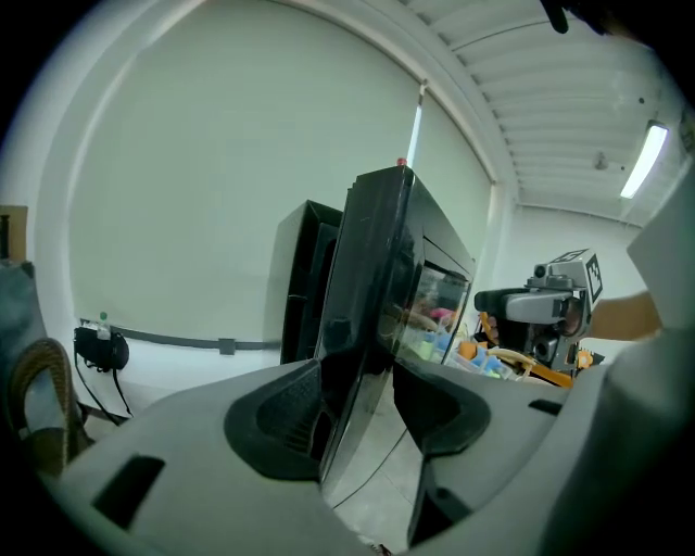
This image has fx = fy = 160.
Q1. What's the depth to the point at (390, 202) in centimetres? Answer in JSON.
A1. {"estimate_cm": 7.4}

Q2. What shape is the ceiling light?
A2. It is a long, narrow rectangle.

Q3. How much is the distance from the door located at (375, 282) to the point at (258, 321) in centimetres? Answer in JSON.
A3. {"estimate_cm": 84.2}

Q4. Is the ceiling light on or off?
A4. On

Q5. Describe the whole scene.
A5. A gripper's dark-tipped jaws are around the edge of a glossy black panel in a bright, white-walled room. Behind it is a large pale green-grey surface, with a black bag to the left. On the right are another gripper-like device and a jumble of colorful items.

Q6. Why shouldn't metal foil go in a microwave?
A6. It can spark and start a fire.

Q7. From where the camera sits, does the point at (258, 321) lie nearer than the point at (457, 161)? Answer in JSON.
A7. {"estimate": true}

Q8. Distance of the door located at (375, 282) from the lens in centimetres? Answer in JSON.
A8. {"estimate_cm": 7.5}

